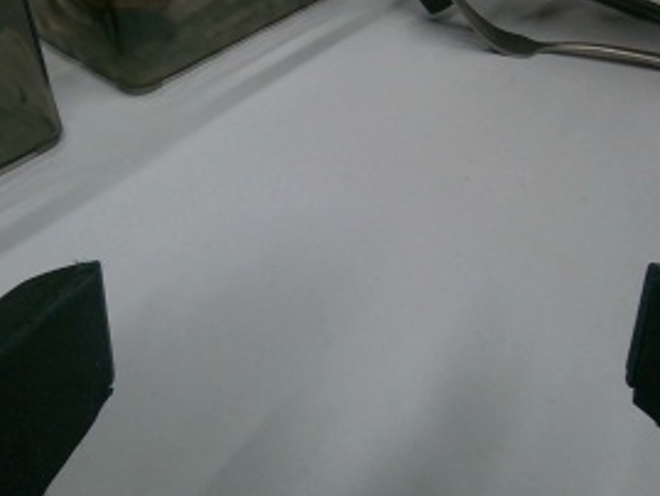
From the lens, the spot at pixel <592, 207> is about 20.6 cm away.
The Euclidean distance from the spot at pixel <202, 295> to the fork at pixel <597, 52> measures 24.8 cm.
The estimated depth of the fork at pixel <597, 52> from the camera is 28.3 cm.
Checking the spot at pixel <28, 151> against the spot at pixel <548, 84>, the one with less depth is the spot at pixel <28, 151>.
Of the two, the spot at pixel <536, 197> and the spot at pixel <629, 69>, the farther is the spot at pixel <629, 69>.
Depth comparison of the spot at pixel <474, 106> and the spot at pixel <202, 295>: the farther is the spot at pixel <474, 106>.
